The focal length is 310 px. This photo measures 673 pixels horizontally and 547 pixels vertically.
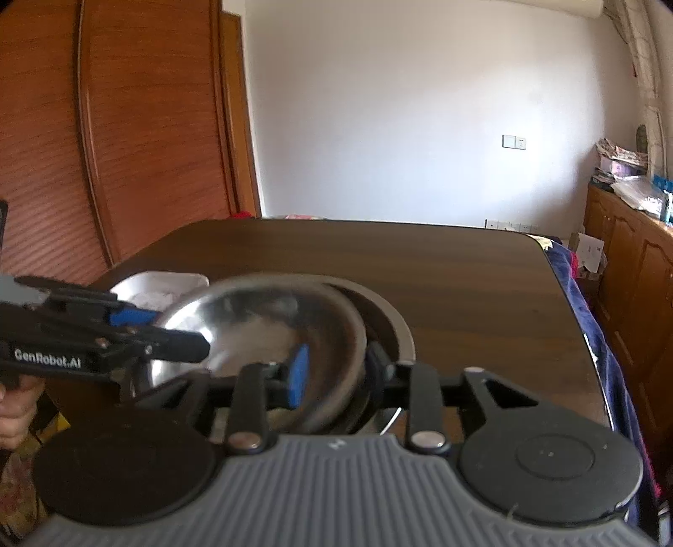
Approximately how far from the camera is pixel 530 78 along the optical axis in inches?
54.43

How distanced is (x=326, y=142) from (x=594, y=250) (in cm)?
195.2

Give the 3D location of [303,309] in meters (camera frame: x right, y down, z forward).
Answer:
(-0.020, 0.019, 0.178)

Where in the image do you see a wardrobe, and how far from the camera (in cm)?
[126,147], 81.8 cm

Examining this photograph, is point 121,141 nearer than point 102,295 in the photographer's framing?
No

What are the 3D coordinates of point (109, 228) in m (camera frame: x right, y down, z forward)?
(-0.751, -0.156, 0.810)

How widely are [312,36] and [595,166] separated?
2.155m

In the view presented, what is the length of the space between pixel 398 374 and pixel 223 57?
1.562 metres

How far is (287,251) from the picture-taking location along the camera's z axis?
427 millimetres

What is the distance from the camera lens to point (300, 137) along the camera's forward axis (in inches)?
85.08

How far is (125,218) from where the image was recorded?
874mm

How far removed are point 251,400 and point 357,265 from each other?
0.979 feet

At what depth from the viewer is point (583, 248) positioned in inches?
58.37

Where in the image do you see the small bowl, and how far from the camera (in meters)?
[261, 320], 0.183 meters

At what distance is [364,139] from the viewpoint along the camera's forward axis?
200.7 centimetres

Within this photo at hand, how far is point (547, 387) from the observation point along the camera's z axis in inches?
7.07

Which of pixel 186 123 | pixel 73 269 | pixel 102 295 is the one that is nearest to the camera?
pixel 102 295

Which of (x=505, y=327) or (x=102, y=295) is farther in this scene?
(x=505, y=327)

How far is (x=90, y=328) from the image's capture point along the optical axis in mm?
114
